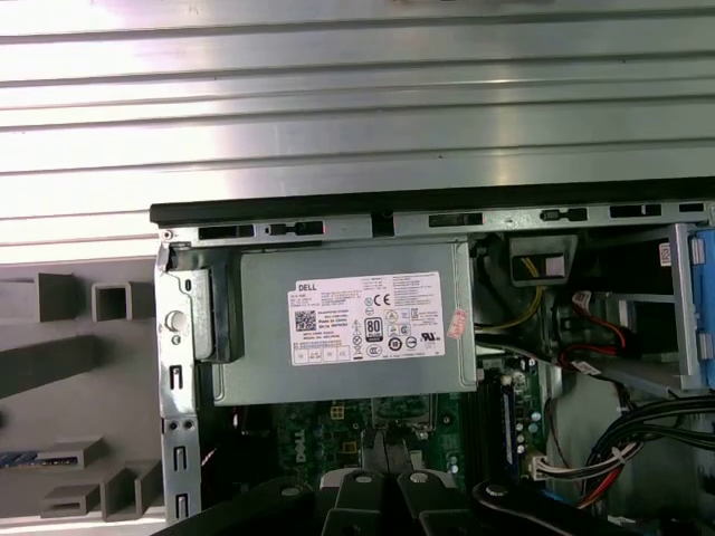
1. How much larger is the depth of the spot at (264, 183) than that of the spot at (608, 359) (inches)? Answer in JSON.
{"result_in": 3.3}
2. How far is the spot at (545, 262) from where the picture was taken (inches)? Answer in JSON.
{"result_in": 9.2}
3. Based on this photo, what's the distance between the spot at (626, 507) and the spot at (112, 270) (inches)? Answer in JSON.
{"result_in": 19.3}
